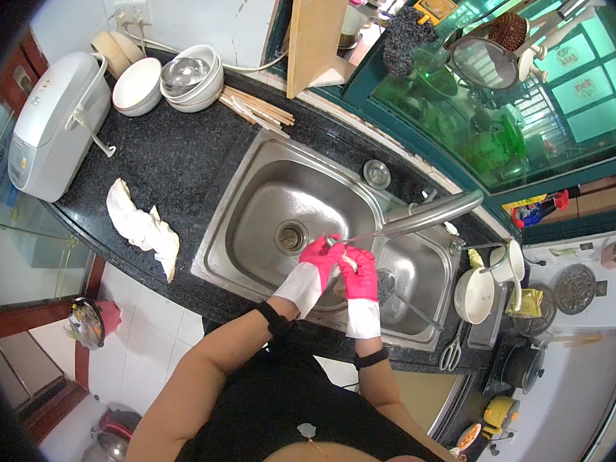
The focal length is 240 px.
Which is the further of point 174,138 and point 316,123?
point 316,123

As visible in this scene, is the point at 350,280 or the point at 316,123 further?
the point at 316,123

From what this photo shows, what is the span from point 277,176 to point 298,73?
1.082 feet

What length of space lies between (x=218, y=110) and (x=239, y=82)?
91 mm

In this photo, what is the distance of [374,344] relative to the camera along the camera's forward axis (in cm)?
39.9

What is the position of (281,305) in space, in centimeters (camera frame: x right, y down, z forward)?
(-4.4, 11.9, 36.7)

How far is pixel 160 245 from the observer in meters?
0.431

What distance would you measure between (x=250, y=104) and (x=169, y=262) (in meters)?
0.418

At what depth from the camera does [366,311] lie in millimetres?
421

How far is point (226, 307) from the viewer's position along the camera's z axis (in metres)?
0.462

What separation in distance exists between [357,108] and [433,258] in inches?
27.09

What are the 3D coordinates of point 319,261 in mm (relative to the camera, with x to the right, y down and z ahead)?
(21, 55, 422)

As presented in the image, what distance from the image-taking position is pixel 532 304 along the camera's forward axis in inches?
23.54

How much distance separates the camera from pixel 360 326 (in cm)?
41.0

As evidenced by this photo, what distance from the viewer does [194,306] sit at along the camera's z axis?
0.445m

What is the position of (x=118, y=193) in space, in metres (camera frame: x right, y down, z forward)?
(-0.442, -0.085, 0.413)

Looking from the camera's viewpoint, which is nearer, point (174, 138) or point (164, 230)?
point (164, 230)

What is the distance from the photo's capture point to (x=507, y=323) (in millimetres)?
712

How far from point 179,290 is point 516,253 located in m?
1.065

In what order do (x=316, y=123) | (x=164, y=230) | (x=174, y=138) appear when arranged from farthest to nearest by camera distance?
(x=316, y=123)
(x=174, y=138)
(x=164, y=230)

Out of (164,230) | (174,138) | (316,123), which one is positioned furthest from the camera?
(316,123)

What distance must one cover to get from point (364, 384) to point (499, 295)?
787mm

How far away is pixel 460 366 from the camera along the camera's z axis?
637mm
